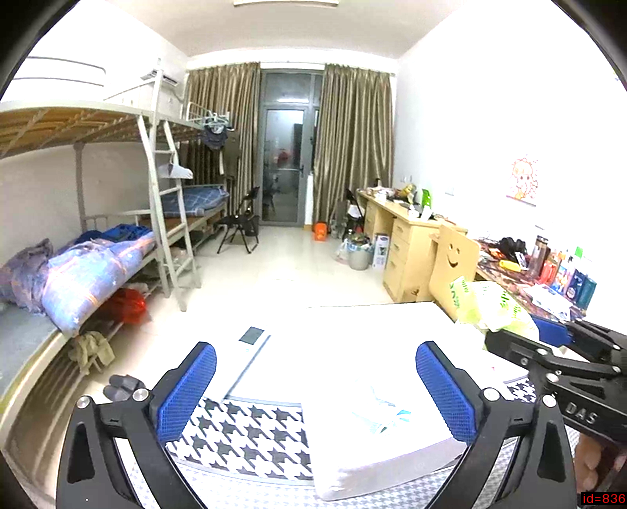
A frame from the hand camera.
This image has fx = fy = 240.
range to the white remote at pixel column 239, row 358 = 14.3 inches.
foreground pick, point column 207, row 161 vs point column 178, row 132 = Point column 178, row 132.
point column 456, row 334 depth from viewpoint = 9.2 inches.
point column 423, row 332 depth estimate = 10.8 inches.
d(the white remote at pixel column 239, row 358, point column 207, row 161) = 144.9 inches.
